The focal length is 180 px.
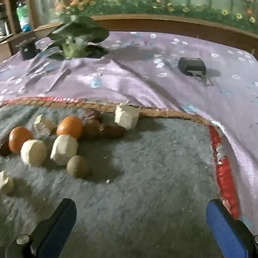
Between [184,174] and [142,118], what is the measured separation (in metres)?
0.097

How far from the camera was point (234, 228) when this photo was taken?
69 millimetres

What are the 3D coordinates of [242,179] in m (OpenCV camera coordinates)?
(0.126, 0.053, 0.170)

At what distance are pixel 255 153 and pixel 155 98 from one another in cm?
16.3

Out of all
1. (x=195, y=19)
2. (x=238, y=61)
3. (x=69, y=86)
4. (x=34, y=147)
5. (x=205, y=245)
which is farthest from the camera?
(x=195, y=19)

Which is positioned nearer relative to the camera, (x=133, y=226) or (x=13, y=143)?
(x=133, y=226)

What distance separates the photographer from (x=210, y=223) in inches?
3.70

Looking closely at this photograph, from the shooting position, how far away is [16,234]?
0.133 metres

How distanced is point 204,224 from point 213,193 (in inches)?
1.33

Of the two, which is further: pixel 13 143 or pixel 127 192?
pixel 13 143

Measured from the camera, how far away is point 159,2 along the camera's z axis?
106.3 cm

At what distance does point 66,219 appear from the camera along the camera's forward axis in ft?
0.302

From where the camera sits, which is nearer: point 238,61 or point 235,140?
point 235,140

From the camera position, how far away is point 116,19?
114.4 centimetres

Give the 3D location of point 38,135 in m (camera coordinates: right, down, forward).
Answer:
(-0.126, 0.005, 0.235)

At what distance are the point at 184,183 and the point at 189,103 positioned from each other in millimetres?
150

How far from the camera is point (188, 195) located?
0.159 meters

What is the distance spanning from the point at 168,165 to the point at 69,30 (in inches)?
15.07

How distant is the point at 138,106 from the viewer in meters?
0.260

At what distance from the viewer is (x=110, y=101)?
27.4cm

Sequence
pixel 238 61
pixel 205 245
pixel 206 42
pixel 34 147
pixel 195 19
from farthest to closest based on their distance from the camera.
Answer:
pixel 195 19
pixel 206 42
pixel 238 61
pixel 34 147
pixel 205 245

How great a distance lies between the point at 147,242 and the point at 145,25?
1.306 metres

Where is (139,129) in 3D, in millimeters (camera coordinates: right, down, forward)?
(13, 0, 229)
